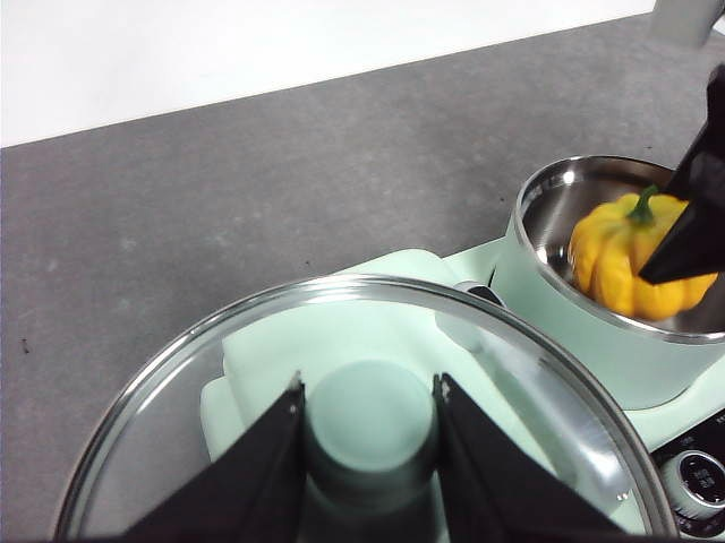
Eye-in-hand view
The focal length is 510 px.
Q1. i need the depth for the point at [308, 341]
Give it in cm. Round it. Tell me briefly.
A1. Roughly 18 centimetres.

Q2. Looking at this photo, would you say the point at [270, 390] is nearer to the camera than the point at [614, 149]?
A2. yes

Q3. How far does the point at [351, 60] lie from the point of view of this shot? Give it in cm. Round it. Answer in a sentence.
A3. It's 69 centimetres away.

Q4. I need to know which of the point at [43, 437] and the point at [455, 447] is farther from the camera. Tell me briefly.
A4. Probably the point at [43, 437].

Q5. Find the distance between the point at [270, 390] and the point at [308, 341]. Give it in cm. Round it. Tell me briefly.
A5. Looks like 2 centimetres.

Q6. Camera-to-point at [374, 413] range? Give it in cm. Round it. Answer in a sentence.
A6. That's 11 centimetres.

